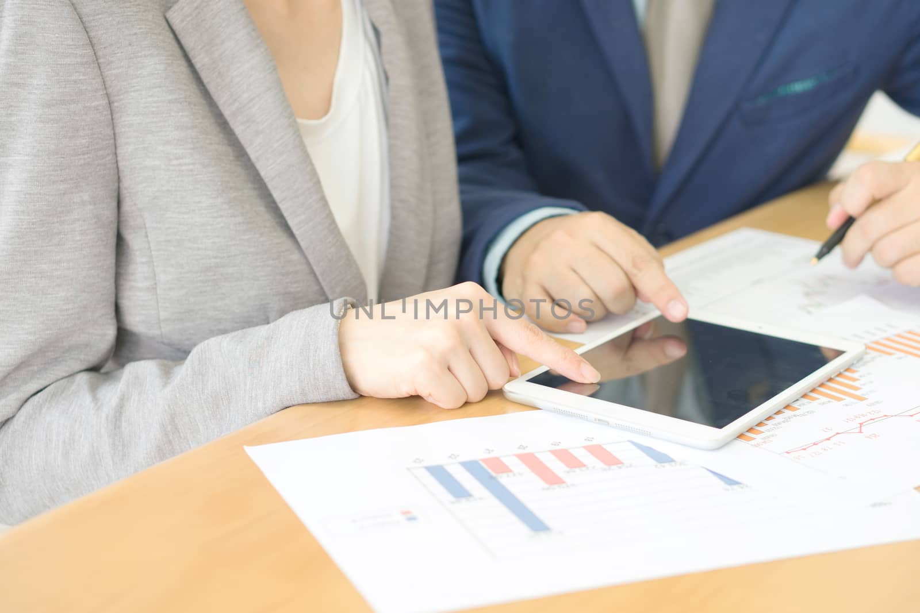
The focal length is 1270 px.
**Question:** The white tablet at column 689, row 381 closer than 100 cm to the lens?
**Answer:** yes

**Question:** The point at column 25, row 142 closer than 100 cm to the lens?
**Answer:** yes

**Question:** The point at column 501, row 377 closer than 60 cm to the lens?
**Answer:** no

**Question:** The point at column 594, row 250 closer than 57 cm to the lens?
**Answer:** no

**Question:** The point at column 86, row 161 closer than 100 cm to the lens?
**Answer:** yes

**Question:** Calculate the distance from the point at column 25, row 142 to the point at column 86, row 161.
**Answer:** Around 4.2 cm.

